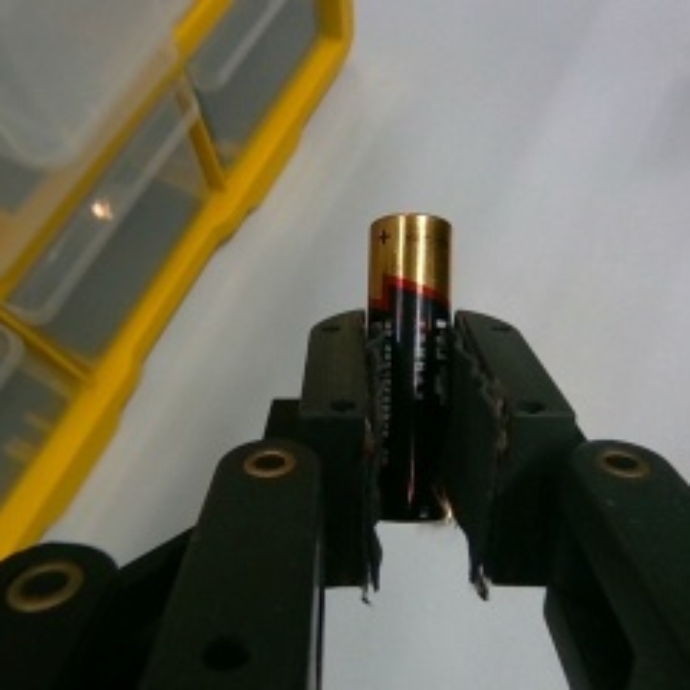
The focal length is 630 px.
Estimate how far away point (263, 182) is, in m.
0.343
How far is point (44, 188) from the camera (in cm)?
20.7
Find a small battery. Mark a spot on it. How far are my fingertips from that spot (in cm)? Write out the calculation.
Where the fingertips would meet: at (403, 387), depth ~ 11.4 cm
Small battery: at (412, 237), depth ~ 9.3 cm
Ahead = object depth - fingertip depth = 9.3 - 11.4 = -2.1 cm
Right of the fingertips ~ 0.0 cm
Down from the fingertips ~ -2.4 cm
Total distance = sqrt(ahead**2 + right**2 + down**2) = sqrt((-2.1)**2 + 0.0**2 + (-2.4)**2) = 3.2 cm
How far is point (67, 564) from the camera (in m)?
0.058
